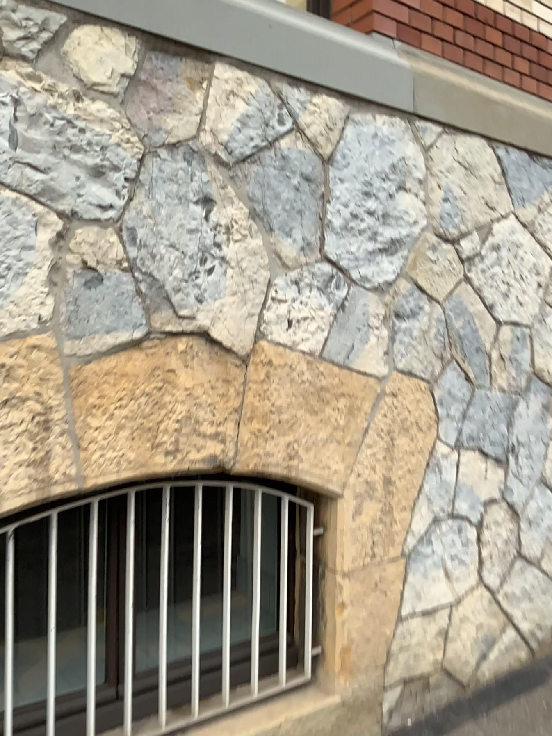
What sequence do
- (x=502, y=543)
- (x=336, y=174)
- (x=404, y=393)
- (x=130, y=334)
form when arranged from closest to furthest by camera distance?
1. (x=130, y=334)
2. (x=336, y=174)
3. (x=404, y=393)
4. (x=502, y=543)

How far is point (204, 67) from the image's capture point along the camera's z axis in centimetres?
184

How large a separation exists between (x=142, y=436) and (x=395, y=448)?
951mm

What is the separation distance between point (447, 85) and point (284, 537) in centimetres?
176

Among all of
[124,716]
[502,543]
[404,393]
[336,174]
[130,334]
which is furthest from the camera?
[502,543]

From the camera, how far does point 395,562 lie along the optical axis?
232 cm

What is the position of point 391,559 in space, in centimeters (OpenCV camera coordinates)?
(41, 67, 231)

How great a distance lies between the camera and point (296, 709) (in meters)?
2.13

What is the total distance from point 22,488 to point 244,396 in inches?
26.0

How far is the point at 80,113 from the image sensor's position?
1.65m

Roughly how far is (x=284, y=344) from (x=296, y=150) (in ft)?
2.00

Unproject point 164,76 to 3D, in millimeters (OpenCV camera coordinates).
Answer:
(-304, -794, 1768)

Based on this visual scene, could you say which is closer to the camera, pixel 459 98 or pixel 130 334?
pixel 130 334

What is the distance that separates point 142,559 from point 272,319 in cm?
97

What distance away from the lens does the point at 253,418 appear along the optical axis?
197cm

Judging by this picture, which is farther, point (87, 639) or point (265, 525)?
point (265, 525)

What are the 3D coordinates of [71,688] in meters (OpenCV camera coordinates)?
(-0.59, 0.93, 1.92)

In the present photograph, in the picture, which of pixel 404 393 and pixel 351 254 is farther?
pixel 404 393

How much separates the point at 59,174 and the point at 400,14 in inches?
60.8

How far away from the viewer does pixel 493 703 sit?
2580 millimetres

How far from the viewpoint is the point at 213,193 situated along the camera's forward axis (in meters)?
1.87

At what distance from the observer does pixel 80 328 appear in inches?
65.2

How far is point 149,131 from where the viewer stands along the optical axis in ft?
5.76
